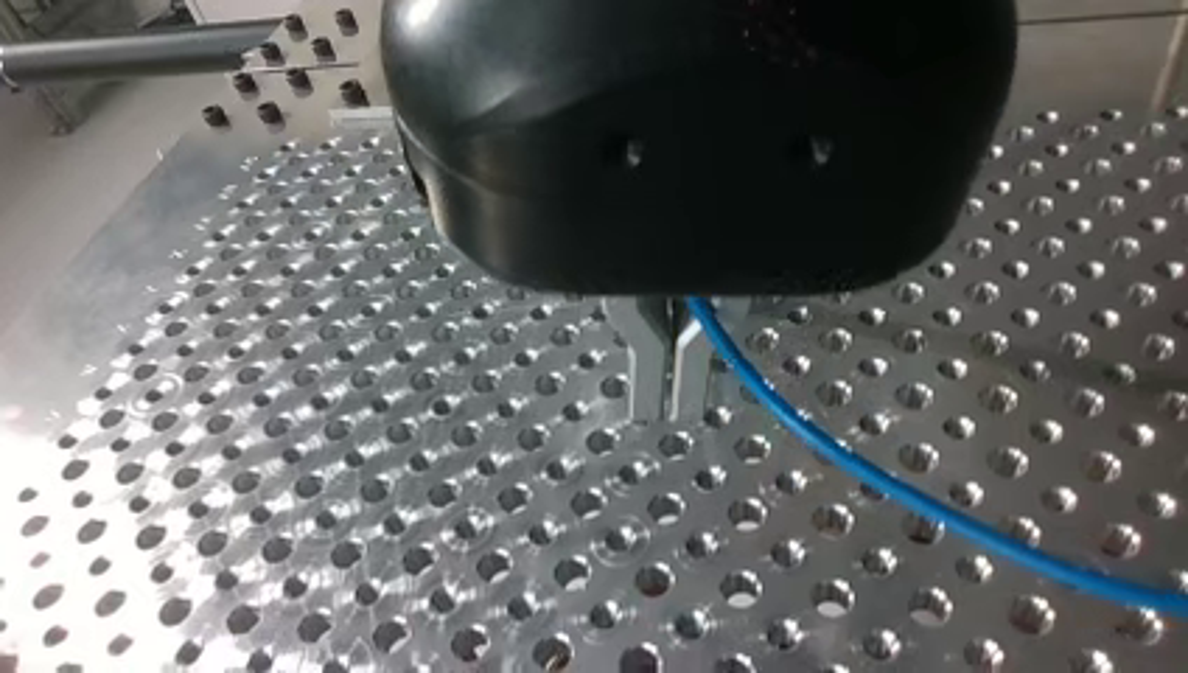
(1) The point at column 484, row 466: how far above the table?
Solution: Measured up from the table, the point at column 484, row 466 is at 0.0 cm.
